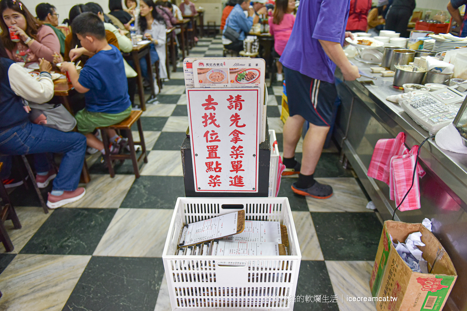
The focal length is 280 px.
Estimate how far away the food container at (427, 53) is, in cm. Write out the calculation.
Edge pixels: (415, 53), (436, 53)
True size ~ 14.5 cm
Size in pixels = 436 - 415 = 21 px
Distance = focal length * true size / size in pixels = 280 * 14.5 / 21 = 193.3 cm
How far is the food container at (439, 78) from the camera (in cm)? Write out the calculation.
Edge pixels: (421, 83), (452, 74)
True size ~ 18.4 cm
Size in pixels = sqrt((452 - 421)**2 + (83 - 74)**2) = 32 px
Distance = focal length * true size / size in pixels = 280 * 18.4 / 32 = 161.0 cm
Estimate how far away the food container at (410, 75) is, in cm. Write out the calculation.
Edge pixels: (393, 75), (423, 75)
True size ~ 17.9 cm
Size in pixels = 423 - 393 = 30 px
Distance = focal length * true size / size in pixels = 280 * 17.9 / 30 = 167.1 cm
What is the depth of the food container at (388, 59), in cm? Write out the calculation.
Edge pixels: (397, 46), (386, 69)
True size ~ 18.5 cm
Size in pixels = sqrt((397 - 386)**2 + (69 - 46)**2) = 25 px
Distance = focal length * true size / size in pixels = 280 * 18.5 / 25 = 207.2 cm
